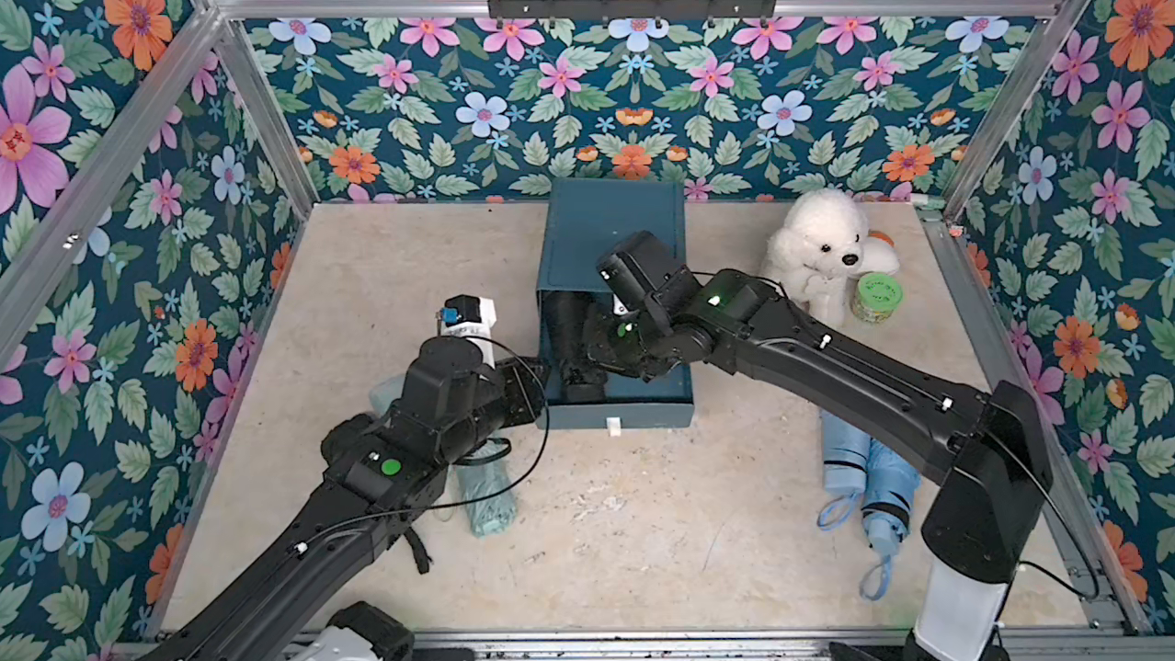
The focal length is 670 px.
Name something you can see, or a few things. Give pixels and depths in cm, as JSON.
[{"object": "orange white toy", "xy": [880, 256], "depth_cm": 109.3}]
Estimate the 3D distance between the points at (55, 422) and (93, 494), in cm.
10.4
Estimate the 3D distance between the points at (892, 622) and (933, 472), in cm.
43.3
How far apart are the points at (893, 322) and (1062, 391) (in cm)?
24.7
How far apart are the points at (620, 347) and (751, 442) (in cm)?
34.2
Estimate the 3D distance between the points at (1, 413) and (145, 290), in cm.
22.7
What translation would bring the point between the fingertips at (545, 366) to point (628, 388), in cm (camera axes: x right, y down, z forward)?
9.9, 3.3, 4.0
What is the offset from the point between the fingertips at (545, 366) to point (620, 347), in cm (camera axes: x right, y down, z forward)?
8.4, -3.3, -8.7
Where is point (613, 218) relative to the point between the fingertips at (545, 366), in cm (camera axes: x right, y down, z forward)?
8.3, -18.1, 10.7
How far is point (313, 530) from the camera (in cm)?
50.7
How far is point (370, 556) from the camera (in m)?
0.53
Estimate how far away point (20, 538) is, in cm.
66.8
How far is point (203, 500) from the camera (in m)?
0.91
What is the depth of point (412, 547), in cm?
83.4
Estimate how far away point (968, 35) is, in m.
1.01
